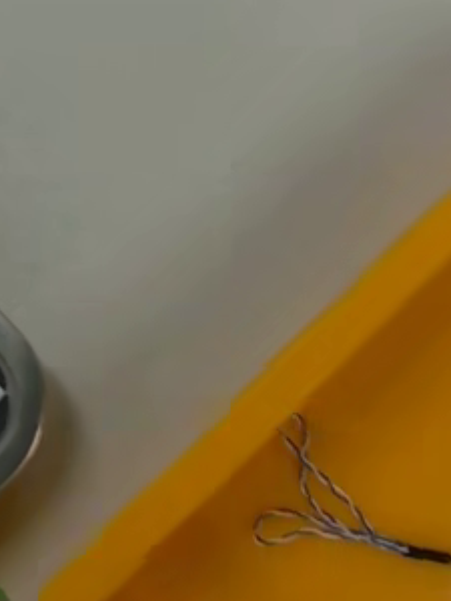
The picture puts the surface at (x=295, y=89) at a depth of 34 centimeters.
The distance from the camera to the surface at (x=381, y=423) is 32 centimeters.
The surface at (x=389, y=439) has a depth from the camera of 32 centimeters.
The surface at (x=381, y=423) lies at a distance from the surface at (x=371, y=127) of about 12 centimeters.
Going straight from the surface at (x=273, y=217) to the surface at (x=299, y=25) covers 8 centimeters.
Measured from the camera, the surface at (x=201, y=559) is 31 centimeters away.
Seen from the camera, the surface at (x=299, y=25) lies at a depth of 34 centimeters.
